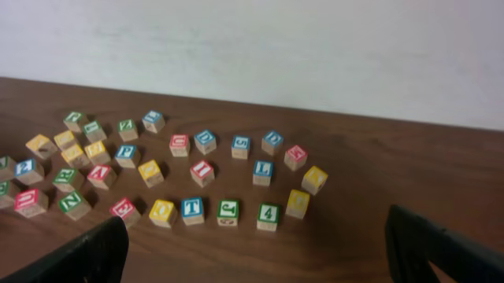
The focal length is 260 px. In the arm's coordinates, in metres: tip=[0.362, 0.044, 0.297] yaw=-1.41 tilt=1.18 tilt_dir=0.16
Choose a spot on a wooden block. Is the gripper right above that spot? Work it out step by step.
Wooden block: at (296, 156)
Going straight down, the gripper lands: below the image
Gap right in the image ≈ 0.083 m
Gap up in the image ≈ 0.252 m
Image right, in the arm's axes = (cos(yaw), sin(yaw)) = (cos(-1.41), sin(-1.41)) = (0.160, -0.987)
Image up, in the arm's axes = (-sin(yaw), cos(yaw)) = (0.987, 0.160)
Move = gap right · image right + gap up · image up = 0.083 · (0.160, -0.987) + 0.252 · (0.987, 0.160) = (0.262, -0.042) m
Target = tip + move = (0.362, 0.044) + (0.262, -0.042) = (0.624, 0.002) m
Distance to move = √(0.262² + (-0.042)²) = 0.265 m
Lined up (within 0.02 m)? 0.265 ≥ 0.02, so no
